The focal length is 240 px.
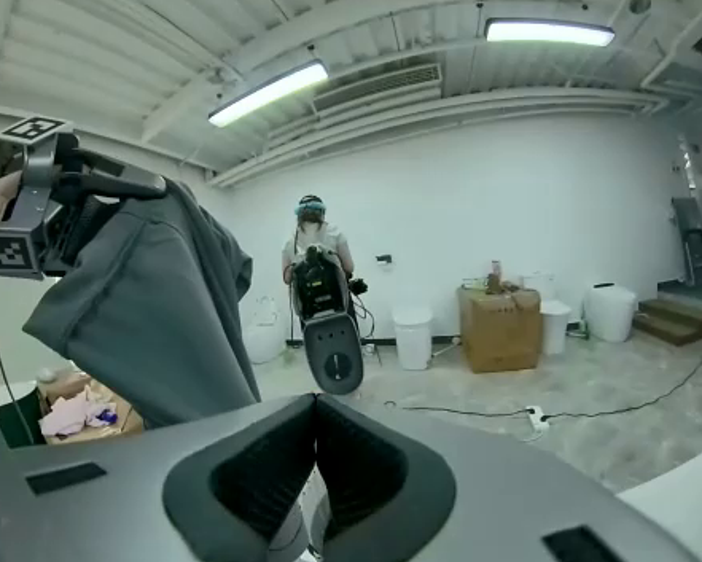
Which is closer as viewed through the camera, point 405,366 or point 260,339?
point 405,366

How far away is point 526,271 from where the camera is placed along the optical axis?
2363 millimetres

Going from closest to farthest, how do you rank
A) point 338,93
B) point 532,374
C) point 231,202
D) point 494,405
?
point 494,405, point 532,374, point 338,93, point 231,202

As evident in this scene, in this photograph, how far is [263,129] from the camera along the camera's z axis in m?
2.530

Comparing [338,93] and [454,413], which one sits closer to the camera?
[454,413]

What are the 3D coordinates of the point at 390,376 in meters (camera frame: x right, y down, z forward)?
(0.368, 0.855, 2.088)

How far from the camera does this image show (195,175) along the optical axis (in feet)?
8.923

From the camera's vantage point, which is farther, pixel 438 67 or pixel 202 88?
pixel 438 67

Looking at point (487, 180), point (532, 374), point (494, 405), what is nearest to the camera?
point (494, 405)

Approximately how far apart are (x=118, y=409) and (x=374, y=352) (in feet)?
7.762

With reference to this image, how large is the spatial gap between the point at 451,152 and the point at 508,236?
1112mm

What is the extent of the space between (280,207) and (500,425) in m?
3.230

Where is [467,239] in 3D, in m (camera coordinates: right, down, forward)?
(1.269, -0.445, 2.518)

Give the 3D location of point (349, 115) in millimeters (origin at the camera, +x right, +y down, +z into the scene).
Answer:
(21, -1717, 2219)

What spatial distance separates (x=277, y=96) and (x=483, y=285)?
101.43 inches

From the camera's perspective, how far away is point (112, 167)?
0.143 m

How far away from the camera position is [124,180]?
152 mm

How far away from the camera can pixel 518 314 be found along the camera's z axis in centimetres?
174.2

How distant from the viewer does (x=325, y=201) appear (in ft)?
9.604

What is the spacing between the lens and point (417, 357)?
210.8 centimetres

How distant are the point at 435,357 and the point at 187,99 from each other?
3350mm

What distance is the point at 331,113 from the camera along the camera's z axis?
222.8cm

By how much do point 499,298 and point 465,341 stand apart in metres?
0.626
